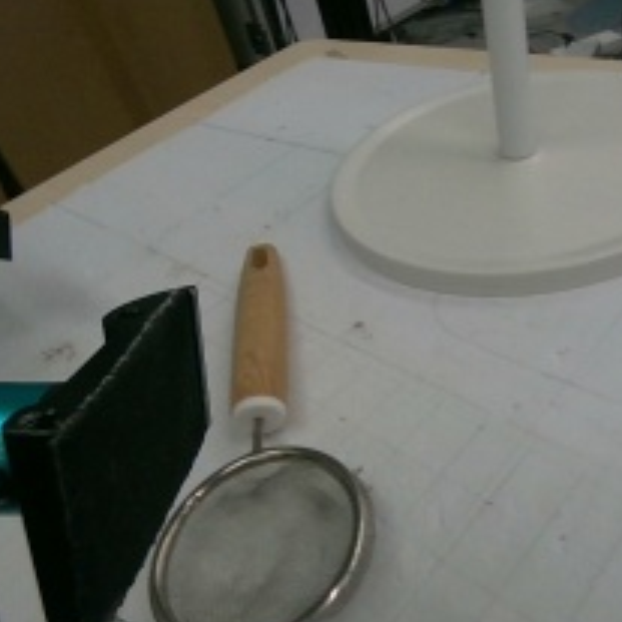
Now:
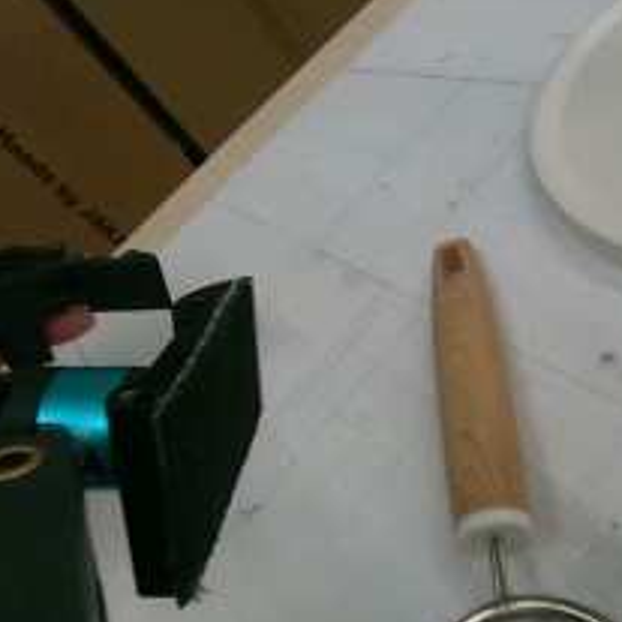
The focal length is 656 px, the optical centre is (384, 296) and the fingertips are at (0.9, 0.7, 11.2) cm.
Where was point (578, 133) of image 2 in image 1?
[366, 188]
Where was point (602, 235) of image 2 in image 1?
[373, 250]
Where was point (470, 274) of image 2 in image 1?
[271, 267]
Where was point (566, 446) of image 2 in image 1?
[320, 375]
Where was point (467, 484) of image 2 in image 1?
[245, 383]
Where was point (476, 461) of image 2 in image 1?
[254, 370]
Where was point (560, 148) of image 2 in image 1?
[353, 198]
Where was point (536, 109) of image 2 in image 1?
[340, 171]
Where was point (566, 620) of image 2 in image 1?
[301, 462]
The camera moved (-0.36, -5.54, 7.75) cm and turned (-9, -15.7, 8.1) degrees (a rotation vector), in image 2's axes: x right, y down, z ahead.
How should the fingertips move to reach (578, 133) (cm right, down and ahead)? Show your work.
Same point in image 1: (366, 188)
Lens distortion: small
With the camera's turn undone = (366, 188) rotated by (9, 15.7, -8.1) degrees = (528, 64)
Shift in y = 64 − 133 = -69 px
Pixels from centre = 64 − 296 = -232 px
Depth = (focal length × move down − pixels from centre × move ahead) / shift = (656 × (-5.54) − (-232) × 7.75) / (-69) = (-3634.24 − (-1798)) / (-69) = -1836.24 / (-69) = 26.6 cm
Right of the camera = (x − centre x) × depth / focal length = (578 − 384) × 26.6 / 656 = 7.9 cm
Down from the camera = (y − centre y) × depth / focal length = (133 − 296) × 26.6 / 656 = -6.6 cm
Offset = (right, down, depth) − fingertips = (7.9, -6.6, 26.6) − (0.9, 0.7, 11.2) = (7.0, -7.3, 15.4) cm
Would closing now pinch that exact spot? no
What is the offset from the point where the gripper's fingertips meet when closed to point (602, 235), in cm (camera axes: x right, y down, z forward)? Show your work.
Same point in image 1: (373, 250)
Lens distortion: small
With the camera's turn undone = (373, 250) rotated by (9, 15.7, -8.1) degrees = (544, 130)
Shift in y = 130 − 235 = -105 px
Pixels from centre = 130 − 296 = -166 px
Depth = (focal length × move down − pixels from centre × move ahead) / shift = (656 × (-5.54) − (-166) × 7.75) / (-105) = (-3634.24 − (-1286.5)) / (-105) = -2347.74 / (-105) = 22.4 cm
Right of the camera = (x − centre x) × depth / focal length = (602 − 384) × 22.4 / 656 = 7.4 cm
Down from the camera = (y − centre y) × depth / focal length = (235 − 296) × 22.4 / 656 = -2.1 cm
Offset = (right, down, depth) − fingertips = (7.4, -2.1, 22.4) − (0.9, 0.7, 11.2) = (6.5, -2.8, 11.2) cm
Would closing now pinch that exact spot? no
